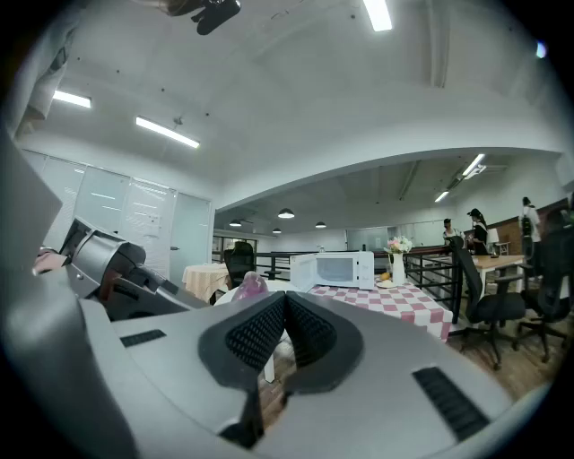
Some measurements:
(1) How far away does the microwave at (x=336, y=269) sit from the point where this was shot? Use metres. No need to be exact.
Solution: I'd say 0.97 metres.
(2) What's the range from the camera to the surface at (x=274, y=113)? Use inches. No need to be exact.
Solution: Close to 79 inches.
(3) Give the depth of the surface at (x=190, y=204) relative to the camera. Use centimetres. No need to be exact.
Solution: Close to 293 centimetres.
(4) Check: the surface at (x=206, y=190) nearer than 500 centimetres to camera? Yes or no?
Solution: Yes.
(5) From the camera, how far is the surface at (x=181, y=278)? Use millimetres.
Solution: 2565 millimetres from the camera.
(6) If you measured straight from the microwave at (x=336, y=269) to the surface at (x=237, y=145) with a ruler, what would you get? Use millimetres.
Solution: That's roughly 3187 millimetres.
